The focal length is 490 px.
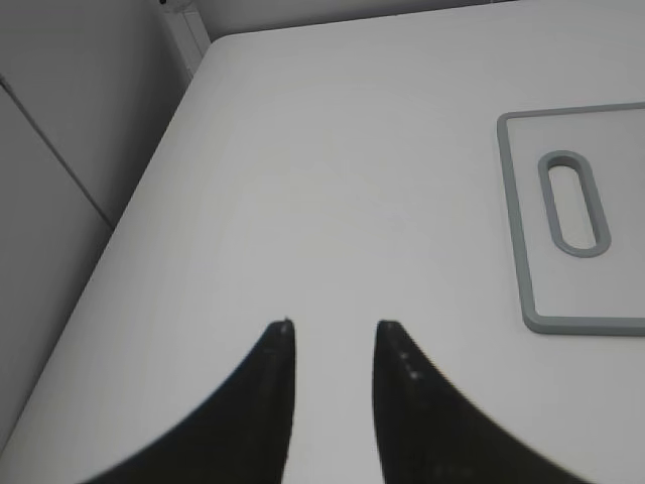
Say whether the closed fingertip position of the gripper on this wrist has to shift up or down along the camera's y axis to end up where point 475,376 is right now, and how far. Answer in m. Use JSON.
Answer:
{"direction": "down", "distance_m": 0.066}

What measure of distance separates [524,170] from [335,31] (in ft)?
1.092

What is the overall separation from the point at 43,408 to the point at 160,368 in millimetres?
93

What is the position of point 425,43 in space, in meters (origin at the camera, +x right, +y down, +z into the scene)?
(0.117, -0.213, 0.578)

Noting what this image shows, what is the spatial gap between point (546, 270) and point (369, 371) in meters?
0.148

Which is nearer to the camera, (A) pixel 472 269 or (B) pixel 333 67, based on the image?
(A) pixel 472 269

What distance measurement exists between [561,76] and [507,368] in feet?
1.036

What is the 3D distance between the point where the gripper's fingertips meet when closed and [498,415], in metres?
0.233

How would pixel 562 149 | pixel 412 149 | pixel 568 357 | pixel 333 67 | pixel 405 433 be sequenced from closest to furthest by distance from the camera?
pixel 405 433
pixel 568 357
pixel 562 149
pixel 412 149
pixel 333 67

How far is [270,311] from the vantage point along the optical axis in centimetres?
39.0

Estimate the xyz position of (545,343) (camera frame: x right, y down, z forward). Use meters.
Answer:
(0.147, 0.077, 0.332)

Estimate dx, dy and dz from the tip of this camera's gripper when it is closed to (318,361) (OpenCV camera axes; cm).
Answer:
(-0.7, 6.4, 23.6)

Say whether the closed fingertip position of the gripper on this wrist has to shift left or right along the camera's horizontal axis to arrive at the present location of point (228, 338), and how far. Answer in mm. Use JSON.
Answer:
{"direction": "left", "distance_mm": 77}

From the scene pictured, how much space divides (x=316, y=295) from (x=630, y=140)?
29.4cm

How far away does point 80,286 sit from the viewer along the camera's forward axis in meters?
0.461

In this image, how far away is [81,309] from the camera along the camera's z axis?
432 mm

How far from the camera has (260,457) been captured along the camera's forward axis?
0.073 meters

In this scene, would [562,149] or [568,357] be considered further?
[562,149]

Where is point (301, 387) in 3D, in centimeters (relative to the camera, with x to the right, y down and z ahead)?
(-1.6, 11.2, 34.6)

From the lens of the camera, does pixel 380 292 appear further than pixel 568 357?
Yes

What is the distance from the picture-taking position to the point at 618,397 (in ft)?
0.991

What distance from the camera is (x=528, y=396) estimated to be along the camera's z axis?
313 millimetres

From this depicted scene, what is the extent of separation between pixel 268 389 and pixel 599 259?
34.1cm

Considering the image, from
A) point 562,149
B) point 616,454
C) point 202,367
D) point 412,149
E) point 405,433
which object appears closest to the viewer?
point 405,433

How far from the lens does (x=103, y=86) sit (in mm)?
525

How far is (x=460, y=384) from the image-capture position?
12.82 inches

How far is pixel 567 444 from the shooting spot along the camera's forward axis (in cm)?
29.2
